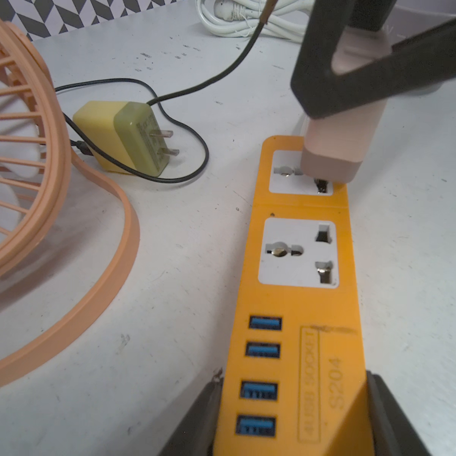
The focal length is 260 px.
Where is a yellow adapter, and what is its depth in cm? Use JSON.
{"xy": [121, 127], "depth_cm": 17.4}
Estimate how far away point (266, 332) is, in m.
0.100
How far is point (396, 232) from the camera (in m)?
0.165
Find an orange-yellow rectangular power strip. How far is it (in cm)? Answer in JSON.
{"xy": [295, 388], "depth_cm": 9.0}
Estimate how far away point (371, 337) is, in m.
0.127
